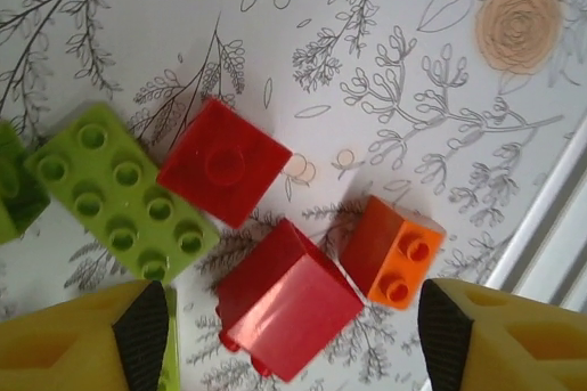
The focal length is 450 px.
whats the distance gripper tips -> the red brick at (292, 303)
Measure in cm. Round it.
About 5 centimetres
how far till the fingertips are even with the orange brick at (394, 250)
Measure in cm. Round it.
About 5 centimetres
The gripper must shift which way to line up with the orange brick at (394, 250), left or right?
Right
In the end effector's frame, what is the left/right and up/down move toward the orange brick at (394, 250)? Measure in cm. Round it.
Right by 4 centimetres / down by 3 centimetres
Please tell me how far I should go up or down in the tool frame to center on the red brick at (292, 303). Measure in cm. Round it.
Down by 4 centimetres
